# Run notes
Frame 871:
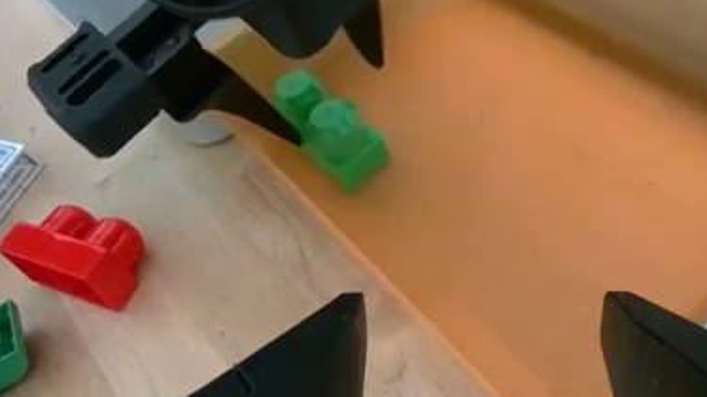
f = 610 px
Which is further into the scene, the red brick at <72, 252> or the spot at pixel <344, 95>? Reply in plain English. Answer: Of the red brick at <72, 252> and the spot at pixel <344, 95>, the more remote from the camera is the spot at pixel <344, 95>.
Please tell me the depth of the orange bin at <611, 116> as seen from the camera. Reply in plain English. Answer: The camera sees the orange bin at <611, 116> at a depth of 29.4 cm.
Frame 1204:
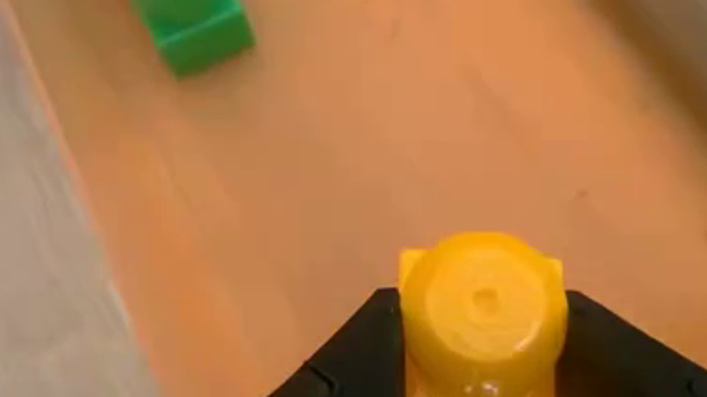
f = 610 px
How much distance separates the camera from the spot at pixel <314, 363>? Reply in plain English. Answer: The spot at pixel <314, 363> is at a depth of 7.6 cm.
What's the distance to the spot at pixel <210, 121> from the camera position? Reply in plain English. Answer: From the look of it, the spot at pixel <210, 121> is 21.9 cm from the camera.
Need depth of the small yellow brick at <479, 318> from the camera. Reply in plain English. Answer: Relative to the camera, the small yellow brick at <479, 318> sits at a depth of 8.7 cm.
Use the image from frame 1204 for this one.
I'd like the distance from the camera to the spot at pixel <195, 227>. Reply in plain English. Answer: The z-distance from the camera to the spot at pixel <195, 227> is 20.5 cm.
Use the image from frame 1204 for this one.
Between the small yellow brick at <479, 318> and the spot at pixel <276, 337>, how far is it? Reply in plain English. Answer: The direct distance between the spot at pixel <276, 337> and the small yellow brick at <479, 318> works out to 11.3 cm.
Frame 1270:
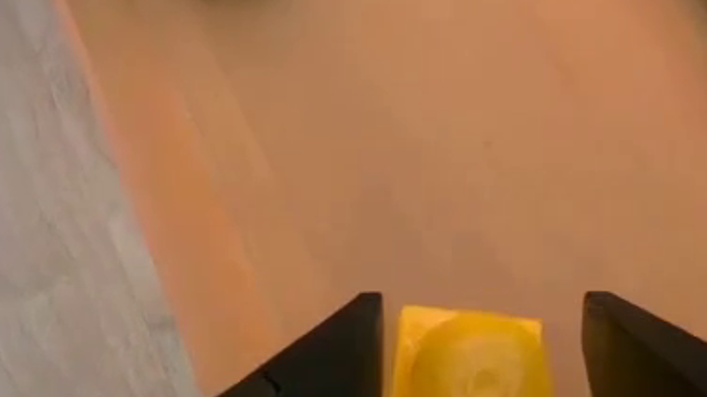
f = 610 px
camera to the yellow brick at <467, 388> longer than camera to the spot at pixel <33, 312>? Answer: no
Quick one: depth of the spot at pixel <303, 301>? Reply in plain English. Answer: The estimated depth of the spot at pixel <303, 301> from the camera is 16.7 cm.
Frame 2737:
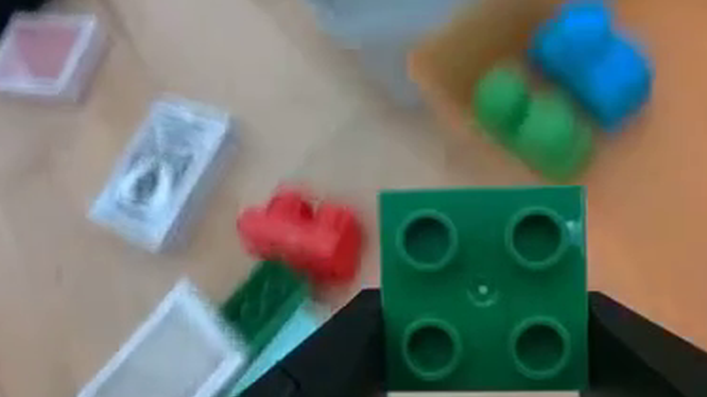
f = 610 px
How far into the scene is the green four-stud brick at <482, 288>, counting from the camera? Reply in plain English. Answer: Looking through the camera, the green four-stud brick at <482, 288> is about 8.9 cm away.
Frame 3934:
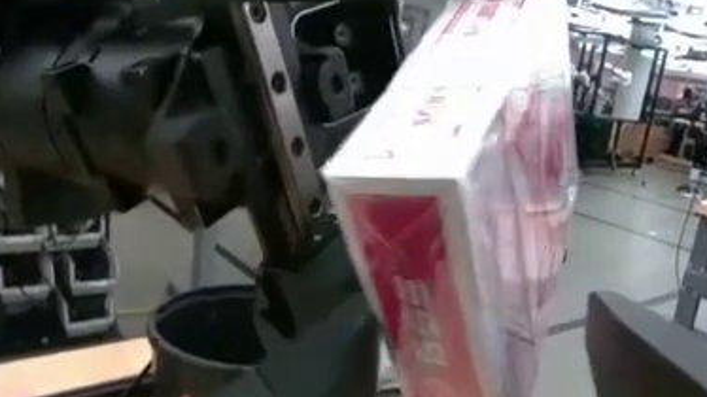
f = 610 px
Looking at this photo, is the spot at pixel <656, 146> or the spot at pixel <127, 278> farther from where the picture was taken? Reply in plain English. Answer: For the spot at pixel <656, 146> versus the spot at pixel <127, 278>, the deeper object is the spot at pixel <656, 146>.
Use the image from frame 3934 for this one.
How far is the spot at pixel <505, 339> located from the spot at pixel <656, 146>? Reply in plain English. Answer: Measured point to point, the spot at pixel <505, 339> and the spot at pixel <656, 146> are 596.9 cm apart.
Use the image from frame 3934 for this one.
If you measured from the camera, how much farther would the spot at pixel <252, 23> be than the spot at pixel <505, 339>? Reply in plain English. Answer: Along the depth axis, the spot at pixel <252, 23> lies beyond the spot at pixel <505, 339> by 7.8 cm.
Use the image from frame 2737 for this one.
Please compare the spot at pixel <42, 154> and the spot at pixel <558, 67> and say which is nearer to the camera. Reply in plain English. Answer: Depth-wise, of the spot at pixel <42, 154> and the spot at pixel <558, 67>, the nearer is the spot at pixel <558, 67>.
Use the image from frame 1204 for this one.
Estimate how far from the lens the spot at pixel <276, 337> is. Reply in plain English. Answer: The estimated depth of the spot at pixel <276, 337> from the camera is 19.0 cm.
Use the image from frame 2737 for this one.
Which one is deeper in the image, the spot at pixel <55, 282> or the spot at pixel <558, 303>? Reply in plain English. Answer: Checking the spot at pixel <558, 303> against the spot at pixel <55, 282>, the farther from the camera turns out to be the spot at pixel <55, 282>.
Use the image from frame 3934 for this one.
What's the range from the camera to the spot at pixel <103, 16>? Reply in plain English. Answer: The photo places the spot at pixel <103, 16> at a depth of 22.8 cm.
